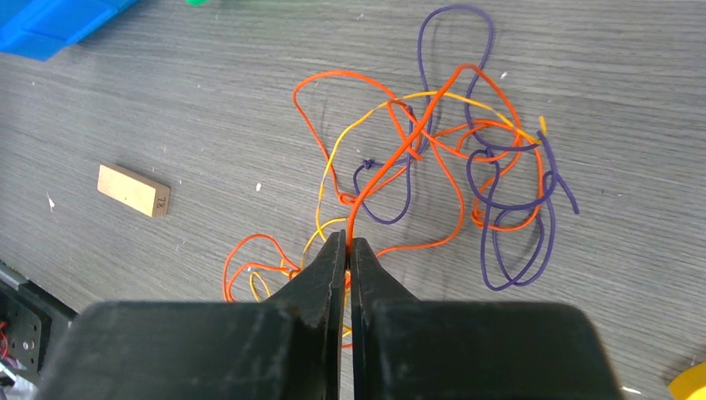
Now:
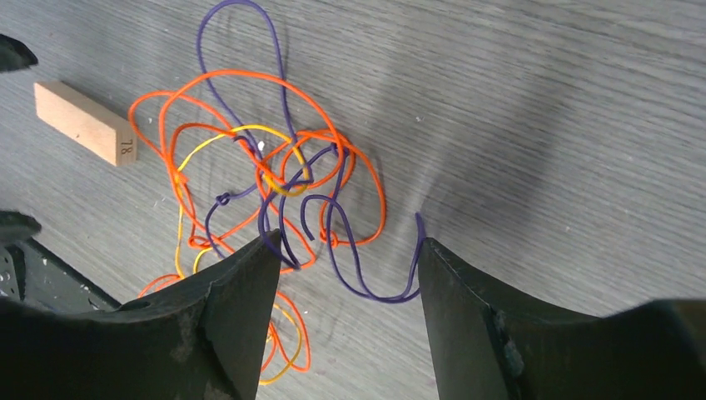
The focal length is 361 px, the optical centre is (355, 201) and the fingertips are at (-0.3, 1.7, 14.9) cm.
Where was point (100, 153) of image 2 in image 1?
[140, 209]
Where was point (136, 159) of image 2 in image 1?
[166, 213]
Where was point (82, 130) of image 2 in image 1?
[129, 193]
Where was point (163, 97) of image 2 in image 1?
[191, 163]
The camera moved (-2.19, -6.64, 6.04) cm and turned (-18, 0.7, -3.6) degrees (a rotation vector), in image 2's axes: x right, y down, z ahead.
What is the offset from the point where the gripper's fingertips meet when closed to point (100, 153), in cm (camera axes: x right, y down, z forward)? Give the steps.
Match in image 1: (140, 209)
Lens distortion: small
Corrected for the turn = (140, 209) rotated by (18, -0.7, 3.6) degrees = (127, 77)
Disparity in y = 77 - 153 = -76 px
Pixels from centre = 77 - 201 = -124 px
Depth = (focal length · move down - pixels from centre · move ahead) / disparity = (361 · (-6.64) - (-124) · 6.04) / (-76) = (-2397.04 - (-748.96)) / (-76) = -1648.08 / (-76) = 21.7 cm
Right of the camera ≈ -15.5 cm
Down from the camera ≈ -2.9 cm
Offset = (right, down, depth) - fingertips = (-15.5, -2.9, 21.7) - (-0.3, 1.7, 14.9) = (-15.2, -4.6, 6.8) cm
Would closing now pinch that exact spot? no
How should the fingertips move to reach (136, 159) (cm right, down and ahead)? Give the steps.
Match in image 1: (166, 213)
Lens distortion: small
Corrected for the turn = (166, 213) rotated by (18, -0.7, 3.6) degrees = (155, 84)
Disparity in y = 84 - 159 = -75 px
Pixels from centre = 84 - 201 = -117 px
Depth = (focal length · move down - pixels from centre · move ahead) / disparity = (361 · (-6.64) - (-117) · 6.04) / (-75) = (-2397.04 - (-706.68)) / (-75) = -1690.36 / (-75) = 22.5 cm
Right of the camera ≈ -13.8 cm
Down from the camera ≈ -2.6 cm
Offset = (right, down, depth) - fingertips = (-13.8, -2.6, 22.5) - (-0.3, 1.7, 14.9) = (-13.5, -4.3, 7.6) cm
Would closing now pinch that exact spot? no
